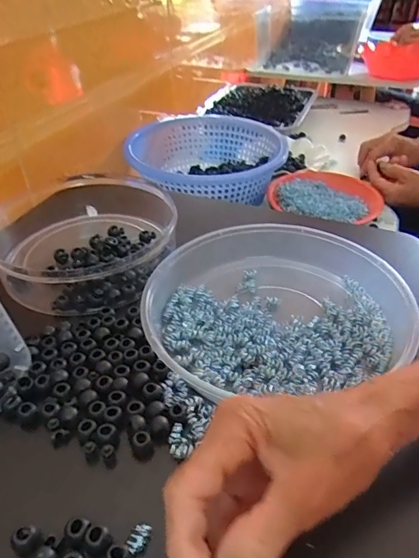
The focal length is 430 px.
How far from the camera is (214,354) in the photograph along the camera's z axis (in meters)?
0.367

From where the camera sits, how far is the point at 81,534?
0.257m

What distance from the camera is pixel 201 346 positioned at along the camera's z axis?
375 millimetres

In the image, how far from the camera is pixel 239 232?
1.539 ft

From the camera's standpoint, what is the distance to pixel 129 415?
0.315 meters

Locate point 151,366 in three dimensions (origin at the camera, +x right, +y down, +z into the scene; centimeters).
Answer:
(-4.8, 7.2, 35.5)

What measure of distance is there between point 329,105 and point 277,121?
30.6cm

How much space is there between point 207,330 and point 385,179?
55.8cm

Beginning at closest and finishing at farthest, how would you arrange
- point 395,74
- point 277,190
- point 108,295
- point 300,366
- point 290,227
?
point 300,366, point 108,295, point 290,227, point 277,190, point 395,74

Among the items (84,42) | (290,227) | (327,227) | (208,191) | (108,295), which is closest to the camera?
(108,295)

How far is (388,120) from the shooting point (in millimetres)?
1230

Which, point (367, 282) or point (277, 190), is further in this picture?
point (277, 190)

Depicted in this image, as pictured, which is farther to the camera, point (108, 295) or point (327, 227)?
point (327, 227)

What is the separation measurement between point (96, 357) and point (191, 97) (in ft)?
4.154

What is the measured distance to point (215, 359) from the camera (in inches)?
14.30

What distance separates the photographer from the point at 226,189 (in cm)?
67.6

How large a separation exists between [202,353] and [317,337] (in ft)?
0.337

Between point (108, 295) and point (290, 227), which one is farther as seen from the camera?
point (290, 227)

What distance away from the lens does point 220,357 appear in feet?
1.198

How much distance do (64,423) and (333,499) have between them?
0.673 ft

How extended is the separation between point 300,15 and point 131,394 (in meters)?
1.789

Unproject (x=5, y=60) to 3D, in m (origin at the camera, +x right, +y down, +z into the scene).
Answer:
(-0.235, -0.253, 0.494)

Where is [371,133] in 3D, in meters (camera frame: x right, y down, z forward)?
(0.467, -0.419, 1.237)
